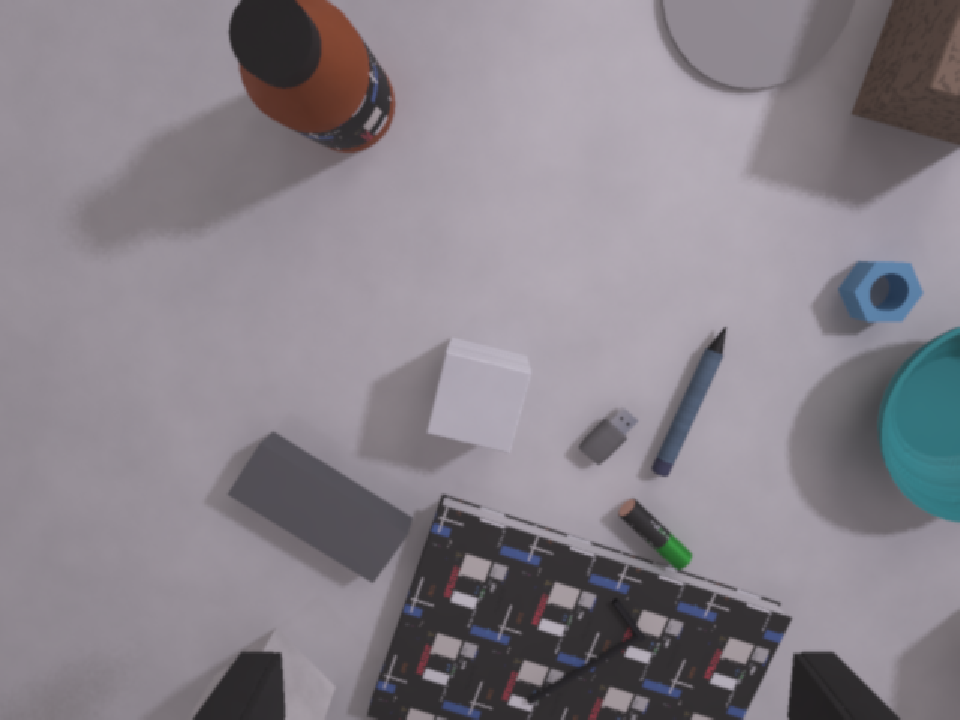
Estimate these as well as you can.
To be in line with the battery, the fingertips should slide 9.2 centimetres right.
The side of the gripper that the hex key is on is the right.
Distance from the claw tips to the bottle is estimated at 22.0 centimetres.
